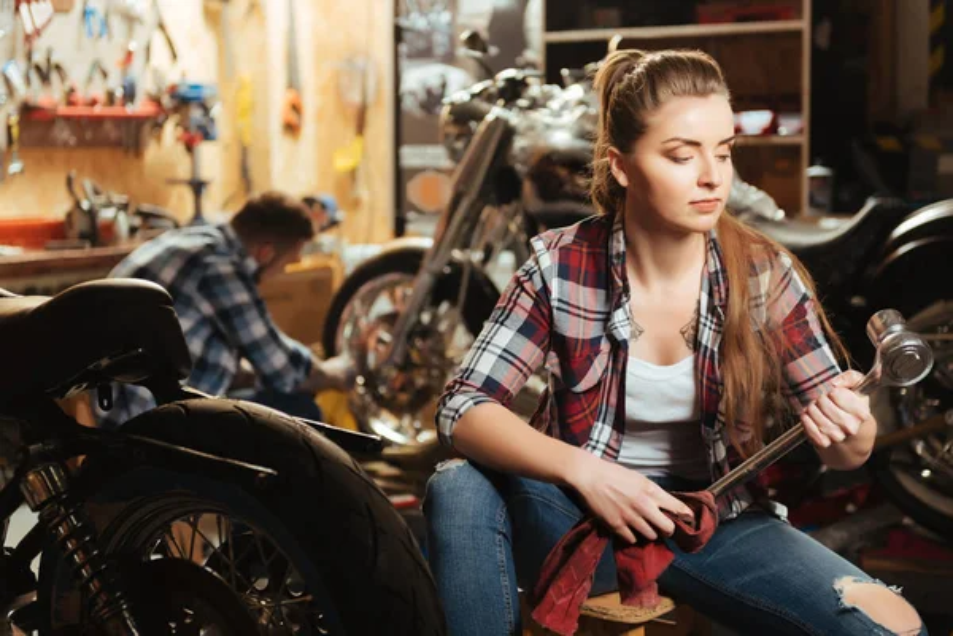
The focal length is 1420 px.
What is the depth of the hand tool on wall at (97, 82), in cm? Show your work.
Opposite edges: (97, 59), (95, 104)
Real span ≈ 13.2 cm
Span in pixels = √((97 − 95)² + (104 − 59)²) = 45 px
Distance from the camera = focal length × real span ÷ span in pixels = 1420 × 13.2 ÷ 45 = 416.5 cm
